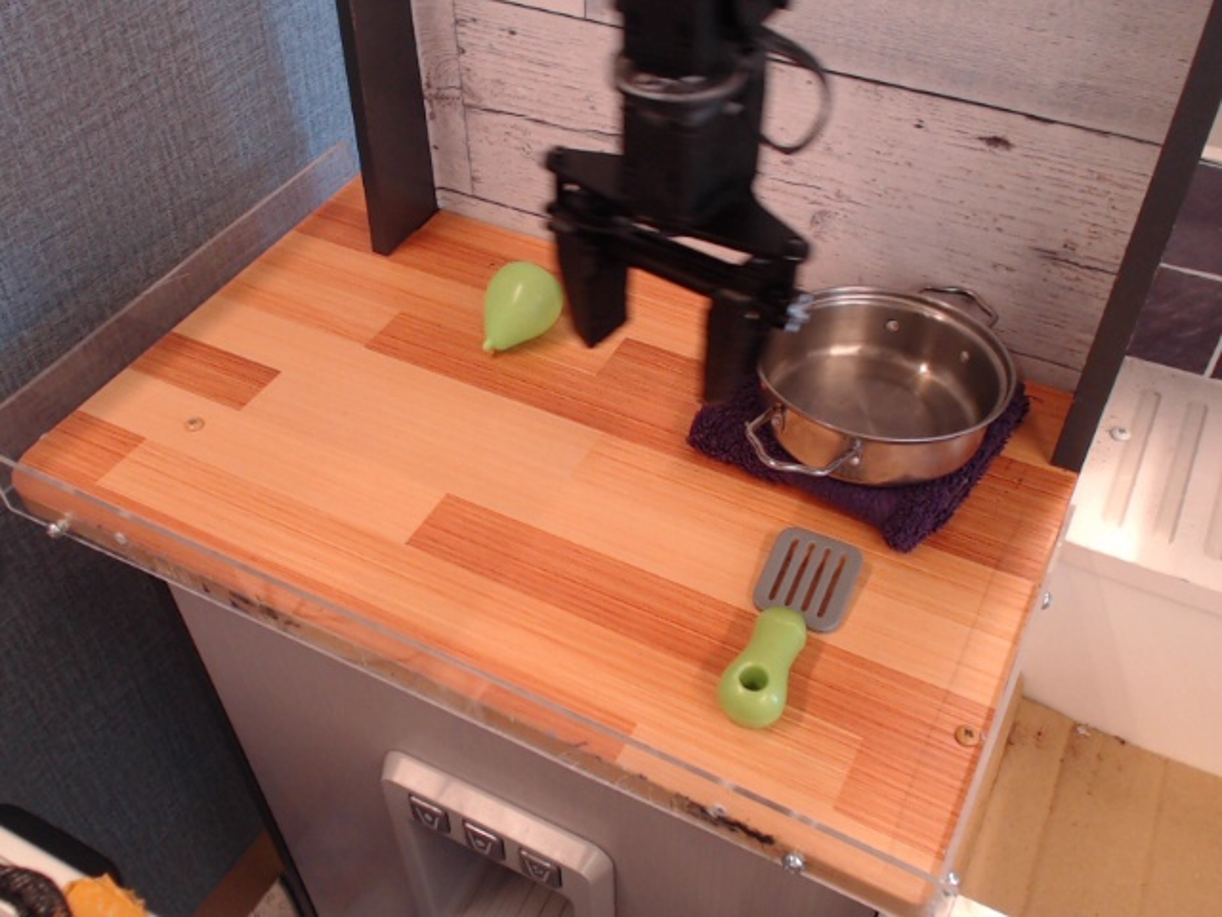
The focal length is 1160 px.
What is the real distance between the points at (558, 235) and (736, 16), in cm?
10.4
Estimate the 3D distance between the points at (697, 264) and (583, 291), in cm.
4.9
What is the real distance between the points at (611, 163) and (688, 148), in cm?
5.2
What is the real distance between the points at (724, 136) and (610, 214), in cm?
5.8
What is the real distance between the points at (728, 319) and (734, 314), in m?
0.004
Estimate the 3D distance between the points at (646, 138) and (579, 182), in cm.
4.0
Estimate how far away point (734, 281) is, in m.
0.374
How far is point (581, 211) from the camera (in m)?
0.405
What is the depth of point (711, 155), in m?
0.366
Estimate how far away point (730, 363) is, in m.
0.391
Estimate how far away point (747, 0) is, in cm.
33.1
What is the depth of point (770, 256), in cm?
37.8
